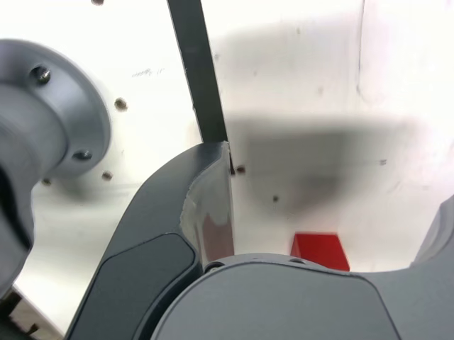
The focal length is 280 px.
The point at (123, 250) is 5.5 inches above the table.
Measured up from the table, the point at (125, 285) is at 5.9 inches.
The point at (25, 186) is 2.8 inches above the table.
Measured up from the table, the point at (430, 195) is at 0.0 inches.
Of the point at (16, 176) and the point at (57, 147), the point at (57, 147) is lower.
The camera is 7.4 inches above the table.
